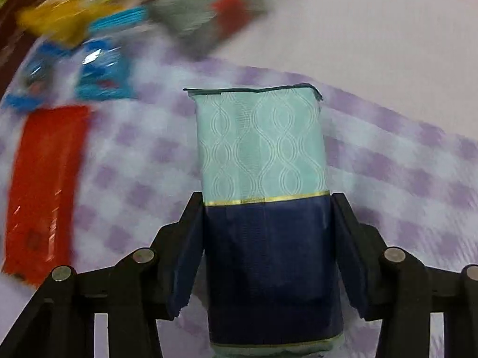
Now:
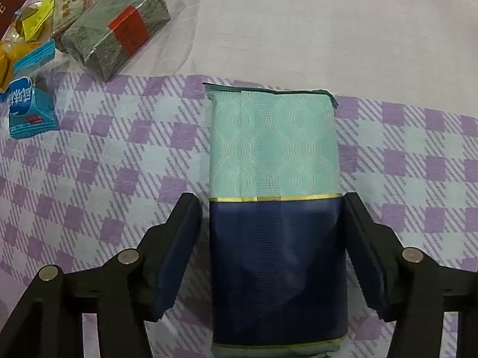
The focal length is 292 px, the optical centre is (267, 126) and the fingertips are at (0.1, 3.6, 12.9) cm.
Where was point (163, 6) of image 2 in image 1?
out of view
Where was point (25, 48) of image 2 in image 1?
[103, 9]
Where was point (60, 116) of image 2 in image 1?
[135, 86]
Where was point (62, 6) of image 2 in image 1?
out of view
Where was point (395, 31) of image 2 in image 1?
[468, 64]
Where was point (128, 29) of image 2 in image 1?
[227, 12]
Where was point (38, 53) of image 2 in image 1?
[119, 17]
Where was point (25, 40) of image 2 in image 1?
[103, 1]
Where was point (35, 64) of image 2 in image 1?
[115, 28]
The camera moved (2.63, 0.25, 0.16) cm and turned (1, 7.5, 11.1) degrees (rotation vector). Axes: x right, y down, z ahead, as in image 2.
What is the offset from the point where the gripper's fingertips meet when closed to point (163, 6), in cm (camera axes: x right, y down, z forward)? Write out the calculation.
In image 1: out of view, so can't triangulate
Depth ≈ 15.4 cm
Right of the camera ≈ -6.2 cm
Down from the camera ≈ -7.1 cm
Offset = (right, down, depth) − fingertips = (-6.2, -7.1, 15.4) − (0.1, 3.6, 12.9) = (-6.3, -10.7, 2.5) cm
Would closing now pinch that exact spot? no
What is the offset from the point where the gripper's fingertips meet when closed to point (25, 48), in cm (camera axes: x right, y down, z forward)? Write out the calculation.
In image 1: (103, 9)
Lens distortion: too large to triangulate
Depth ≈ 14.9 cm
Right of the camera ≈ -17.4 cm
Down from the camera ≈ -5.6 cm
Offset = (right, down, depth) − fingertips = (-17.4, -5.6, 14.9) − (0.1, 3.6, 12.9) = (-17.5, -9.2, 2.0) cm
Would closing now pinch that exact spot? no
